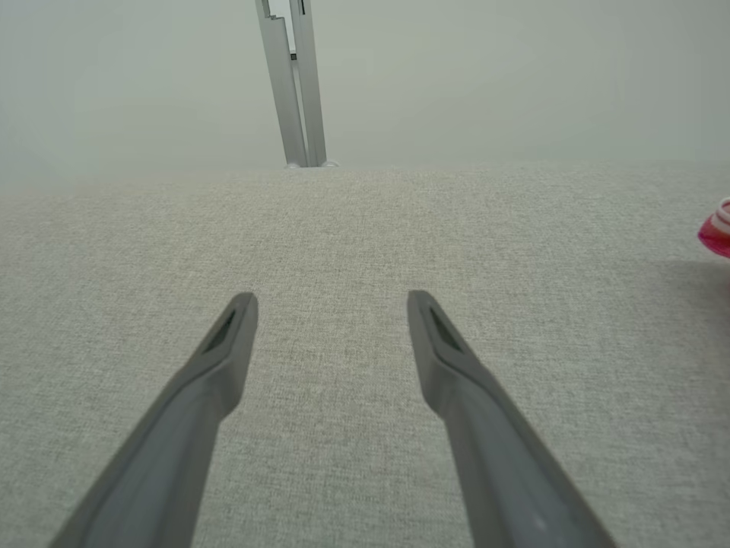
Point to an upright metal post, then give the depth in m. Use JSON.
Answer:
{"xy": [296, 84], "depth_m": 0.604}

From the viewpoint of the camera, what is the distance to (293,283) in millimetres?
227

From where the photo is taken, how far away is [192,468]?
62mm

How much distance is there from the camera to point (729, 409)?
168mm

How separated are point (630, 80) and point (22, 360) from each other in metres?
0.766

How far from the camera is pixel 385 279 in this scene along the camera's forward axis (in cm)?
22.8

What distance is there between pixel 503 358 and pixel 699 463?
3.04 inches

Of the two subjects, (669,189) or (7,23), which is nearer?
(669,189)

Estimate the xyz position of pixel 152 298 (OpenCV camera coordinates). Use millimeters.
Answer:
(-132, 16, 220)

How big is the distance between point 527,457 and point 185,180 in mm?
393

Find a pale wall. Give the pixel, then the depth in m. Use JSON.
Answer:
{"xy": [60, 77], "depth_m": 0.606}

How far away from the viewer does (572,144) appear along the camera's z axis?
64.0 cm

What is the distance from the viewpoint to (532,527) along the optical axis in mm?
56

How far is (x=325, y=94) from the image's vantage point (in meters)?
0.610

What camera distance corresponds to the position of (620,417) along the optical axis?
0.544ft

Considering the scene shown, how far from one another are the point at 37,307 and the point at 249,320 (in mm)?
219

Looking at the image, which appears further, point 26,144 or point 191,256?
point 26,144

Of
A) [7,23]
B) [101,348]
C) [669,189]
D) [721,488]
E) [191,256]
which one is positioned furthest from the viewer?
[7,23]

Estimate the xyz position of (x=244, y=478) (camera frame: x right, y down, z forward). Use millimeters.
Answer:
(-48, 82, 145)
